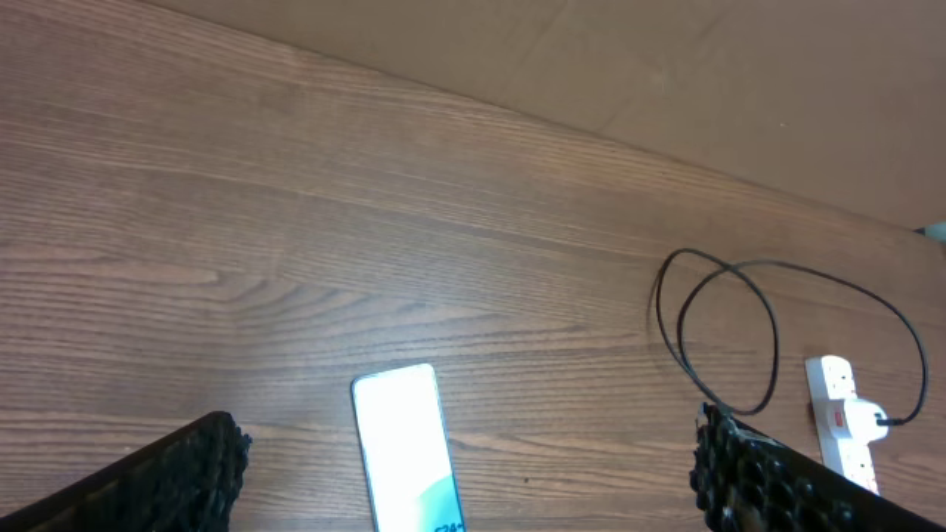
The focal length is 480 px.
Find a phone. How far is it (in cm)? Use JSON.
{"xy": [399, 413], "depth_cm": 42.9}
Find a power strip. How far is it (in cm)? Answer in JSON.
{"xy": [846, 455], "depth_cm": 59.7}
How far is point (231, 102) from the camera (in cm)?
46.1
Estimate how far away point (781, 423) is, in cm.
60.4
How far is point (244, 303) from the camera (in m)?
0.415
